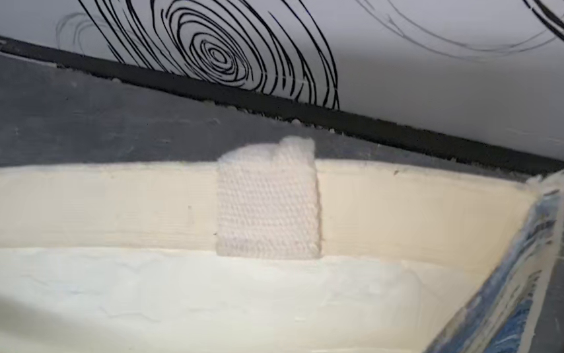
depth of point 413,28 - 0.376 m
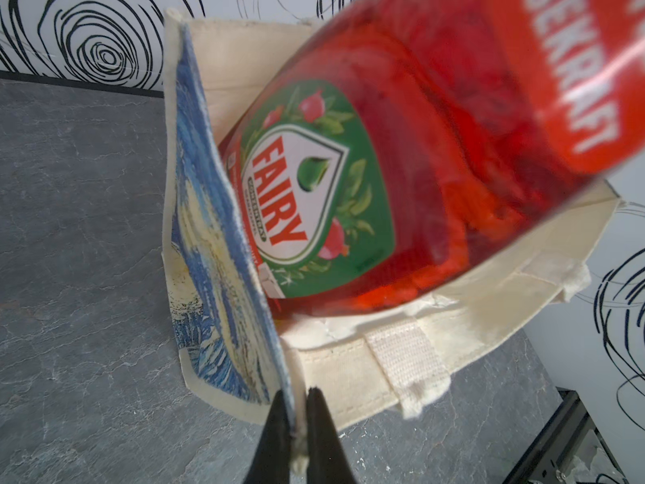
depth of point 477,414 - 0.483 m
